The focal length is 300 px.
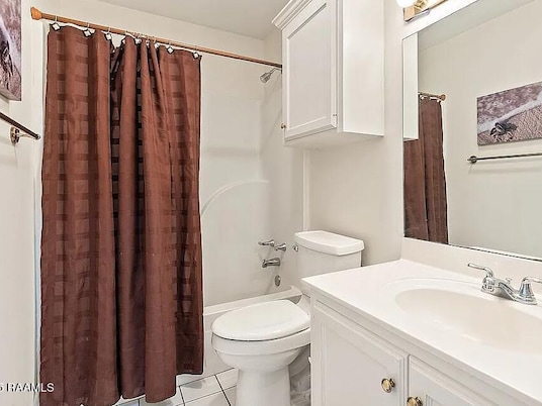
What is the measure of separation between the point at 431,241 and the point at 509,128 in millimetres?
486

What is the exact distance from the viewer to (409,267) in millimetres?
1174

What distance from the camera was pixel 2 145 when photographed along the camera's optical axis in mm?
1066

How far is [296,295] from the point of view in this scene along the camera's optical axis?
1931mm

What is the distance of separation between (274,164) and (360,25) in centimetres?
121

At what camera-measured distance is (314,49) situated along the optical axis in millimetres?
1390

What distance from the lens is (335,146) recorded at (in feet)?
5.51

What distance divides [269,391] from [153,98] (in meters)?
1.56

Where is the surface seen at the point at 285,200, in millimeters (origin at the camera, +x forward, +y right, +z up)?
(2199, 113, 19)

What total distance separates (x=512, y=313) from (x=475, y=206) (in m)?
0.39

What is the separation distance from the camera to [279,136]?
2.23 metres

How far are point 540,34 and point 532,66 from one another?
88 millimetres

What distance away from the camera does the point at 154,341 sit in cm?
148

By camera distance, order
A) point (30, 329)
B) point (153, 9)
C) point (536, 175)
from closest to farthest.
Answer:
point (536, 175)
point (30, 329)
point (153, 9)

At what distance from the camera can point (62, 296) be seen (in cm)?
145

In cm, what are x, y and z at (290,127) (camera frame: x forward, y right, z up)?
(159, 11, 40)

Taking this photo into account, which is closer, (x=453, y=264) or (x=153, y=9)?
(x=453, y=264)

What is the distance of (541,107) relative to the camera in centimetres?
86

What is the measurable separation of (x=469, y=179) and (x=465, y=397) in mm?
765

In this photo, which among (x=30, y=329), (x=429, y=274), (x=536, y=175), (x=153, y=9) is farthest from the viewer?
(x=153, y=9)

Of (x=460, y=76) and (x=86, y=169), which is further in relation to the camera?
(x=86, y=169)

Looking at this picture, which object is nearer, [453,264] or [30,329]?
[453,264]

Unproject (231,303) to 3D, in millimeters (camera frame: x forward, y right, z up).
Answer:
(2103, -271, -698)
